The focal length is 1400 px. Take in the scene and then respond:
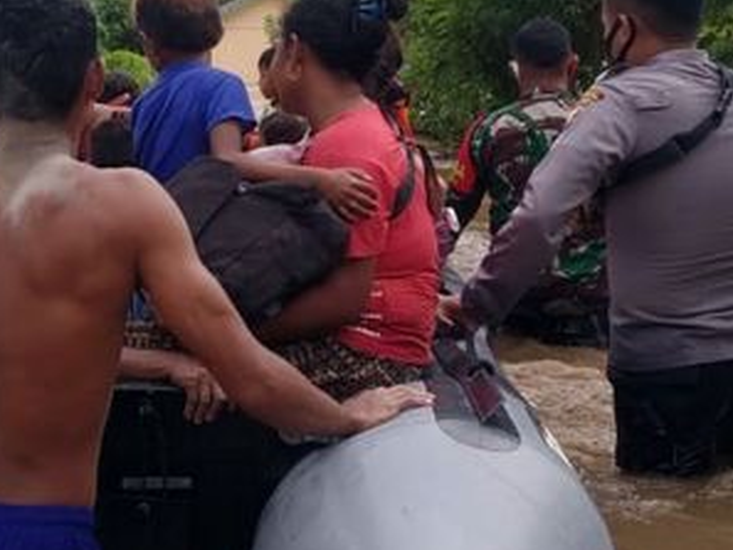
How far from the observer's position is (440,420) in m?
3.30

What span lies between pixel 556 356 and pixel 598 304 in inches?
13.3

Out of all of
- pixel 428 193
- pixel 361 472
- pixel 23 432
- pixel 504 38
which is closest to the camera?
pixel 23 432

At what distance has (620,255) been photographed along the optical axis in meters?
4.29

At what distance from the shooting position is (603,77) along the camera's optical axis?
168 inches

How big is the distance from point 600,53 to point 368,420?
1130 cm

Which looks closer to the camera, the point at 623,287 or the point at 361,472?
the point at 361,472

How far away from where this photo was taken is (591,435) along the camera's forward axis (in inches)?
226

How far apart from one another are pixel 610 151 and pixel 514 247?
15.8 inches

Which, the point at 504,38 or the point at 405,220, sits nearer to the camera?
the point at 405,220

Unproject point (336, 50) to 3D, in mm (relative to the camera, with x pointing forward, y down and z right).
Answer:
(3401, -547, -73)

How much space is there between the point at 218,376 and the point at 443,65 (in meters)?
12.9

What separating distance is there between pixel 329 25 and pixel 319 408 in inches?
40.5

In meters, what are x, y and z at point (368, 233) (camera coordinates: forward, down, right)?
(3.37, -0.10, 0.00)

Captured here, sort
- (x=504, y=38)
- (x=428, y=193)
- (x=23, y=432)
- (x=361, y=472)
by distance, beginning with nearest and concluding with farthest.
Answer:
(x=23, y=432)
(x=361, y=472)
(x=428, y=193)
(x=504, y=38)

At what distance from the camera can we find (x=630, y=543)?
14.3ft

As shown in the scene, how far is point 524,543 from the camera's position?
116 inches

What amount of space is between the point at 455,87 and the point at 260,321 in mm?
12462

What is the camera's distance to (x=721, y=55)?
37.4 ft

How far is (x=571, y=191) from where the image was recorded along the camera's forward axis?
3.95 meters

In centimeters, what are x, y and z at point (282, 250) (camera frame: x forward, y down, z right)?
(329, -6, -20)

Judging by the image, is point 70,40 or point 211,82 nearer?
point 70,40

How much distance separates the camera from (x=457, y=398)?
3.61 meters
